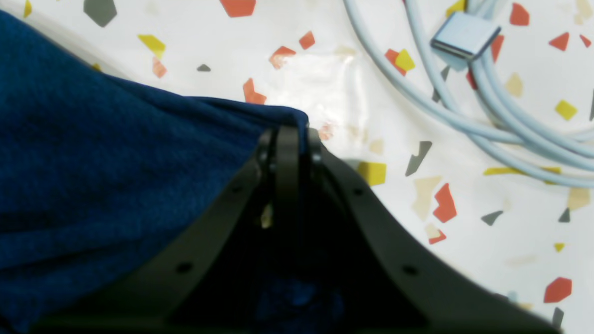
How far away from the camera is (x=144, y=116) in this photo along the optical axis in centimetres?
10.4

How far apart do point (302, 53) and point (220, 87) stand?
3.6 cm

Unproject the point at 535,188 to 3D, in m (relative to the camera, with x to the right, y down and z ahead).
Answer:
(0.099, 0.009, 0.113)

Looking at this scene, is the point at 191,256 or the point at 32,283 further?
the point at 32,283

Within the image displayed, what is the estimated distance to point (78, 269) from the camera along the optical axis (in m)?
0.11

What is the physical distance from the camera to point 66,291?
113 mm

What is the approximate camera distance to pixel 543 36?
0.348ft

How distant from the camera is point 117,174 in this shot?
0.11 metres

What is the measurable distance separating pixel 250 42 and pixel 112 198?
3.35 inches

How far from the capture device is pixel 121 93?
103 mm

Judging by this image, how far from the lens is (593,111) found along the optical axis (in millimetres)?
108

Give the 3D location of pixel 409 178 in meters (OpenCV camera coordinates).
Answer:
(0.047, 0.005, 0.114)

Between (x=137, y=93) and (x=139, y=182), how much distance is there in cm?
3.5

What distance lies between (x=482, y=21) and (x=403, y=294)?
0.333 ft

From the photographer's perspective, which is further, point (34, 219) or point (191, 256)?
point (34, 219)

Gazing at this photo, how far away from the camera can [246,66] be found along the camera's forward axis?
4.43 inches

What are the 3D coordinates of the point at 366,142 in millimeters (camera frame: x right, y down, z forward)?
(29, -10, 114)

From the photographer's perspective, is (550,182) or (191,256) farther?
(550,182)

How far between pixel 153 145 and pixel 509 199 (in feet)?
0.48

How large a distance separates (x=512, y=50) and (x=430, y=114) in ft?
0.13

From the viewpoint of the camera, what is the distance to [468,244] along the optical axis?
116 millimetres
